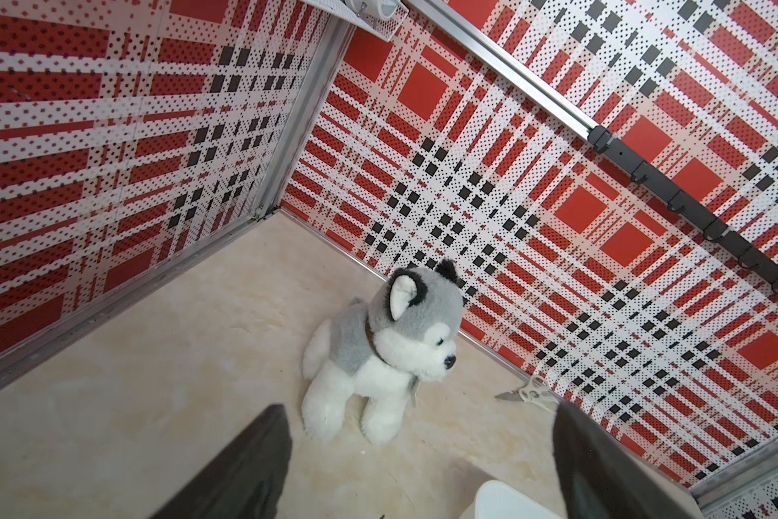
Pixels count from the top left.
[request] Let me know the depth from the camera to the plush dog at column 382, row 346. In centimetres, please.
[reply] 36.9
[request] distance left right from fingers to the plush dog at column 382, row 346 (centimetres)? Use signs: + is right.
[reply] -4.0
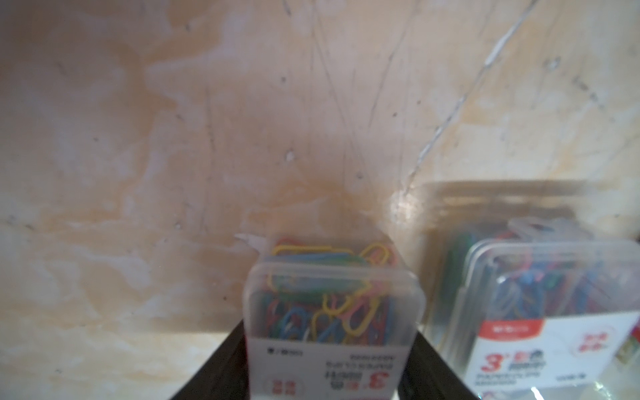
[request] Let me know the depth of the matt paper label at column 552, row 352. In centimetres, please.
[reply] 7.1
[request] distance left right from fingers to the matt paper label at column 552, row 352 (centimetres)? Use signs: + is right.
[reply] 7.3
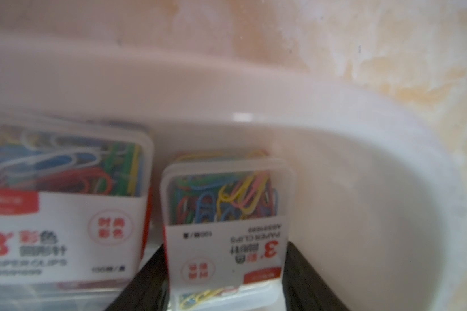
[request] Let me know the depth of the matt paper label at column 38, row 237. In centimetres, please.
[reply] 6.2
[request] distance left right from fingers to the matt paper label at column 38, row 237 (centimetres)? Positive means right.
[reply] -6.1
